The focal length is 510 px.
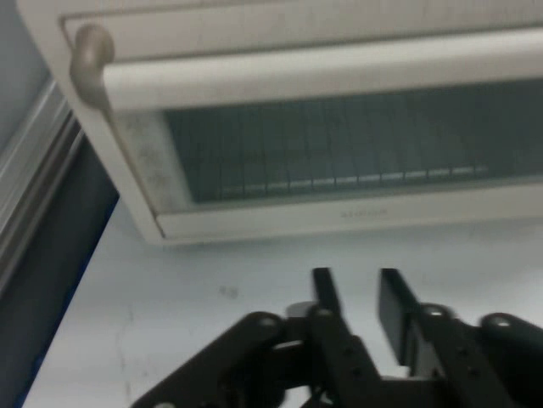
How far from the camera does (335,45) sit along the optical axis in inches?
12.31

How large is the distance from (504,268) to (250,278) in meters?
0.243

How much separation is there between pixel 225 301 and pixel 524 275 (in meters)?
0.283

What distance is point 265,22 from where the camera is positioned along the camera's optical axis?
0.299m

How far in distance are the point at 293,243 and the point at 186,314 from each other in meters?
0.130

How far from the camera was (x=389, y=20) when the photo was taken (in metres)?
0.303

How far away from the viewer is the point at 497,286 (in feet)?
1.574

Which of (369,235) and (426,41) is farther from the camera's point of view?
(369,235)

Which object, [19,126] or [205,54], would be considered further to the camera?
[19,126]

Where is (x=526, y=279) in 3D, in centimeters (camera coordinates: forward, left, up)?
(48.2, -23.7, -7.1)

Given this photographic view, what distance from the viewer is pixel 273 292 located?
0.500m

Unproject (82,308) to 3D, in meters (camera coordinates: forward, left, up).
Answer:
(0.504, 0.185, -0.103)

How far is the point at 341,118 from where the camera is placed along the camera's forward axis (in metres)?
0.381

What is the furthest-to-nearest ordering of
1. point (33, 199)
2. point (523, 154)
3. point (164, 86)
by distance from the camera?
1. point (33, 199)
2. point (523, 154)
3. point (164, 86)

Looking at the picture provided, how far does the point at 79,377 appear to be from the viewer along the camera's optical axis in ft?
1.518

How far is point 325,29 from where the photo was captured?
0.305 m

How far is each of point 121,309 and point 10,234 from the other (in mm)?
188

